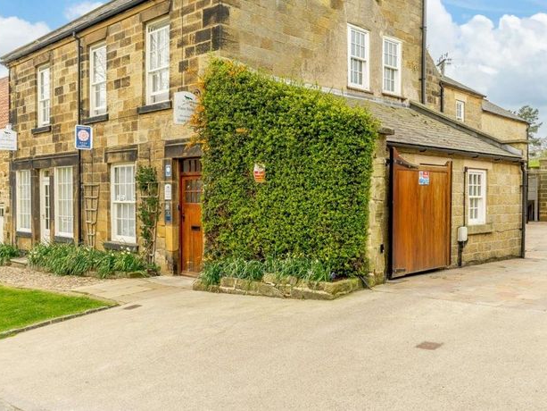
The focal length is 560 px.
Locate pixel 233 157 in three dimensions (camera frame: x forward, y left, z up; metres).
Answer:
(11.29, 0.80, 0.95)

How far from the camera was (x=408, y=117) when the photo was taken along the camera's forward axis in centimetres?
1483

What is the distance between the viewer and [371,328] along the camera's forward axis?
753 centimetres

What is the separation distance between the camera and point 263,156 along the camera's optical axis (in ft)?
35.1

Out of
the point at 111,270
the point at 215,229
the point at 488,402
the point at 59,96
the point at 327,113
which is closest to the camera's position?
the point at 488,402

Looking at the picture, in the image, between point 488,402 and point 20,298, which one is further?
point 20,298

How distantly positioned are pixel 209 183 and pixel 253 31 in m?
3.60

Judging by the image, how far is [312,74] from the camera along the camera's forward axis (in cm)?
1392

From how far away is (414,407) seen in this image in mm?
4929

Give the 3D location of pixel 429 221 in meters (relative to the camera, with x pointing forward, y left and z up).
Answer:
(12.13, -3.39, -0.34)

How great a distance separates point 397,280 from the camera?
36.6 ft

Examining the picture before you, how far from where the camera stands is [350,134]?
9.58 metres

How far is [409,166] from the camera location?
11.3m

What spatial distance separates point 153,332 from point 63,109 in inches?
440

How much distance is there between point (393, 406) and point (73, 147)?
14094 millimetres

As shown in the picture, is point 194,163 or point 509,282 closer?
point 509,282

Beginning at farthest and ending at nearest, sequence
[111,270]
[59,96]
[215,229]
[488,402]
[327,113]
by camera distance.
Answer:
[59,96] → [111,270] → [215,229] → [327,113] → [488,402]

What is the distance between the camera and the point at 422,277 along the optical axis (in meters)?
11.6

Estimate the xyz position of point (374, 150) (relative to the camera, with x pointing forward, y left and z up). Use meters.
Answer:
(9.80, -1.77, 0.96)

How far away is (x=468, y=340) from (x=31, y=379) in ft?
16.9

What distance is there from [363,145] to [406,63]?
824 cm

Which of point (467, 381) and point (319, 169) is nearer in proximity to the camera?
point (467, 381)

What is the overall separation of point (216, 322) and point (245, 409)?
10.7ft
